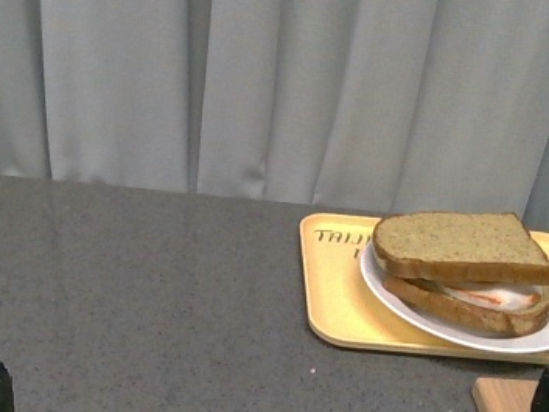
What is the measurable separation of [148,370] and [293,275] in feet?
0.660

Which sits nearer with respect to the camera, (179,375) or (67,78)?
(179,375)

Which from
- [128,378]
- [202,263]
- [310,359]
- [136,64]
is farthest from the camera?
[136,64]

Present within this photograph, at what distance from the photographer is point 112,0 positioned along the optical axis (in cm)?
66.8

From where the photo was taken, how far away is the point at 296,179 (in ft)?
2.505

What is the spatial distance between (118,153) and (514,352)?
0.488m

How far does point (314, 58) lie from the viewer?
69.5 cm

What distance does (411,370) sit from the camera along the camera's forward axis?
0.520 metres

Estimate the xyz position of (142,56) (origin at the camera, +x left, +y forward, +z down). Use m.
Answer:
(0.147, 0.696, -0.164)

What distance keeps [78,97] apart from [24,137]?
97mm

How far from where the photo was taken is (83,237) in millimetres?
653

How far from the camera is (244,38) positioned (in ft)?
2.226

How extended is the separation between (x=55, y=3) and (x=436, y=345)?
520mm

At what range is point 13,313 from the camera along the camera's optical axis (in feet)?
1.727

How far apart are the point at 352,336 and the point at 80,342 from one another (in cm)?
23.6

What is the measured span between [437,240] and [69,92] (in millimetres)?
441

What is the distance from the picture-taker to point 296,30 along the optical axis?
2.238ft

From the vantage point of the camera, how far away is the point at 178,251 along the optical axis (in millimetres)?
649

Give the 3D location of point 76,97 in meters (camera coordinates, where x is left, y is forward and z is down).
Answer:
(0.230, 0.720, -0.127)

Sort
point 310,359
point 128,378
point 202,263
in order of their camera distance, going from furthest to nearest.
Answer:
point 202,263 → point 310,359 → point 128,378

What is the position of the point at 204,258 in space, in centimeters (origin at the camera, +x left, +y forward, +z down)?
(7.3, 64.2, 5.5)

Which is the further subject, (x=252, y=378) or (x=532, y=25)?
(x=532, y=25)
